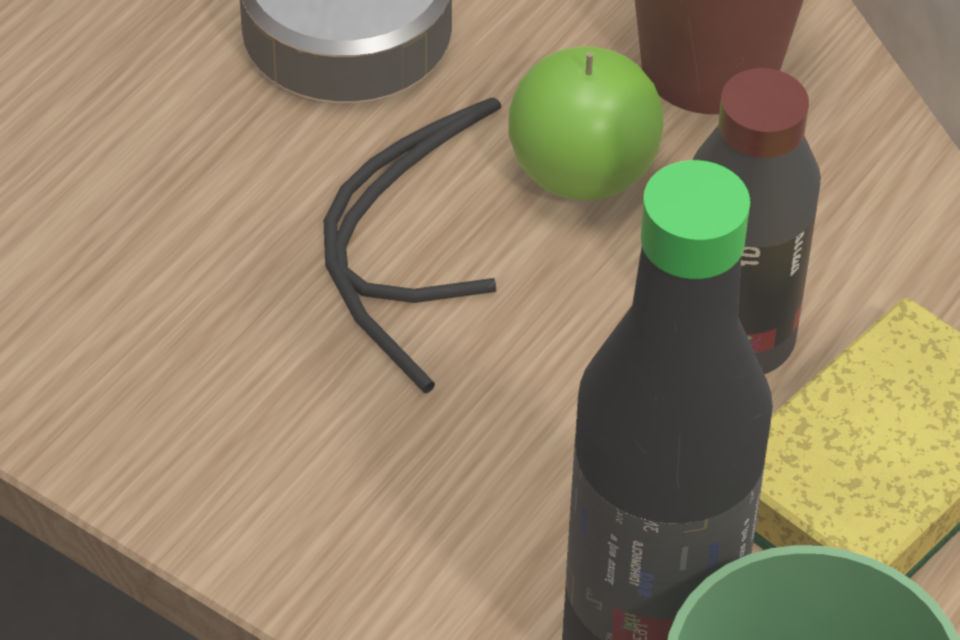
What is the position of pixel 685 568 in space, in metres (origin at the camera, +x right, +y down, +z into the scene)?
(0.064, 0.078, 0.925)

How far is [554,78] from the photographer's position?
1.11m

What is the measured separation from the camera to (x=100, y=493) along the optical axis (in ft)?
3.45

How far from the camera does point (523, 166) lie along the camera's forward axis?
3.697 ft

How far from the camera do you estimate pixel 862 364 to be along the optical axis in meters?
1.06

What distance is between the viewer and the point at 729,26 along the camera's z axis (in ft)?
3.69

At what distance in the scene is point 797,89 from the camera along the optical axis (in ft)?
3.31

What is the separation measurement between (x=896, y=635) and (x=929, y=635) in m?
0.02

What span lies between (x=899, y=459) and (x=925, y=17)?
21.1cm

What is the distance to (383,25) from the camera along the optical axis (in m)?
1.15

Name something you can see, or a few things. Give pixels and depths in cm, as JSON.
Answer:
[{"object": "bottle", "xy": [668, 420], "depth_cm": 87.7}]

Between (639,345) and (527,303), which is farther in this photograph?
(527,303)

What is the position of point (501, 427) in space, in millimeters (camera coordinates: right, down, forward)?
(8, 39, 1072)

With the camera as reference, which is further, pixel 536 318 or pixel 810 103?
pixel 810 103

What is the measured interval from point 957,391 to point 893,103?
0.561 feet

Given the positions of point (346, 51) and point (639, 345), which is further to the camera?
point (346, 51)

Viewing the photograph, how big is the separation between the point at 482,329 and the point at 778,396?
0.371 feet

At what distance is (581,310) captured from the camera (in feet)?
3.63
